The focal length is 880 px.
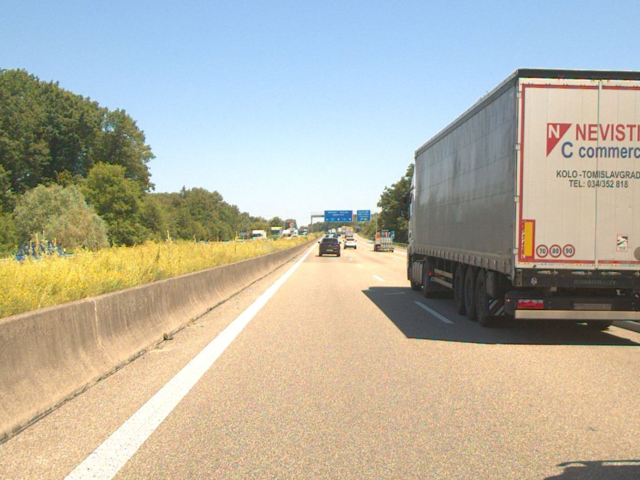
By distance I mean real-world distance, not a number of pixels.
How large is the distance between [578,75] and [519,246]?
2453 millimetres

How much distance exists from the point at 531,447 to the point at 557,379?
11.9 ft

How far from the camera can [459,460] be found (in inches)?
253

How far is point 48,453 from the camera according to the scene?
21.7 feet

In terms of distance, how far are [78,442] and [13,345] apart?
1.06 metres

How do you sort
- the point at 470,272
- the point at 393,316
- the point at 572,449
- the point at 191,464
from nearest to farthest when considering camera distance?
the point at 191,464 < the point at 572,449 < the point at 470,272 < the point at 393,316

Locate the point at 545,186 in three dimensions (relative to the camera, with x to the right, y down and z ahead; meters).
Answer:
(3.10, -0.70, 12.04)

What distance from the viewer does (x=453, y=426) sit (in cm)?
762

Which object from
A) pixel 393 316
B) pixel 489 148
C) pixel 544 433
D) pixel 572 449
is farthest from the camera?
pixel 393 316

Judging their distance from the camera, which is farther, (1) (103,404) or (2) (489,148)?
(2) (489,148)

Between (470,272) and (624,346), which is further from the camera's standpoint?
(470,272)

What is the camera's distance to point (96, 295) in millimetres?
10911

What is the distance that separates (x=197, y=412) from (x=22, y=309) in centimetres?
190

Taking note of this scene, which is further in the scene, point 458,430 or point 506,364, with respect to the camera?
point 506,364

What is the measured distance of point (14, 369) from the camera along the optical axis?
7488 mm

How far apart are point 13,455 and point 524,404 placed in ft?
15.7

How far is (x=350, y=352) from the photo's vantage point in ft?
42.2

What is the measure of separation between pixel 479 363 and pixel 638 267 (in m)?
2.62

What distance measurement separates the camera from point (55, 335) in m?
8.61

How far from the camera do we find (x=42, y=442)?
6923 millimetres

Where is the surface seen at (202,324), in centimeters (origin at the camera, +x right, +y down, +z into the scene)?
(-222, 153, 1674)

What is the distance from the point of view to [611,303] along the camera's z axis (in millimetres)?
13486

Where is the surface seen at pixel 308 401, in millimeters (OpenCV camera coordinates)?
(-114, 1539, 8819)
